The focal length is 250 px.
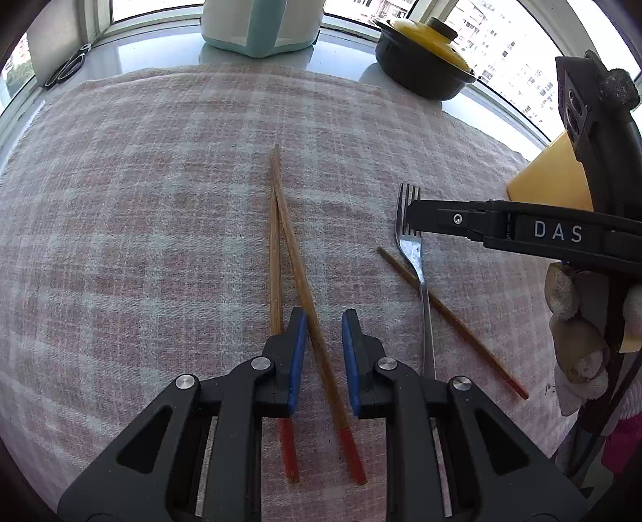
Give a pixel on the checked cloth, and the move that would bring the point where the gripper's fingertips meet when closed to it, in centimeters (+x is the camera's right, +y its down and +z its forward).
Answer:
(140, 200), offset (-12.0, -7.0, -0.1)

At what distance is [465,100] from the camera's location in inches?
14.58

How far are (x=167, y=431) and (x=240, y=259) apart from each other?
4.11 inches

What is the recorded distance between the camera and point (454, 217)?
111mm

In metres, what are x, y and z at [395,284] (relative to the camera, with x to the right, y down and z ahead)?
(0.049, 0.020, 0.159)

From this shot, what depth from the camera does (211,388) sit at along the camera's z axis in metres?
0.065

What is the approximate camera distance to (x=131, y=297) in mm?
109

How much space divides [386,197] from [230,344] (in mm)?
150

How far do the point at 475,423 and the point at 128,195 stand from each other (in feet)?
0.690

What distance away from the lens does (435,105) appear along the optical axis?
29.7 centimetres

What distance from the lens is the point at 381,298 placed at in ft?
0.502

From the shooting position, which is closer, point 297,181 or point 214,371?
point 214,371

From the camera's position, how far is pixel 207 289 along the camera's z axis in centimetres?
12.5

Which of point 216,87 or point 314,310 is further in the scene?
point 216,87

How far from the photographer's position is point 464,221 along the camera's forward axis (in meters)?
0.106

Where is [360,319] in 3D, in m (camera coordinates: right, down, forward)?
(0.023, 0.039, 0.144)

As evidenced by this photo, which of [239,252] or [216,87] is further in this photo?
[216,87]

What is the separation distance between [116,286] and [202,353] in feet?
0.220
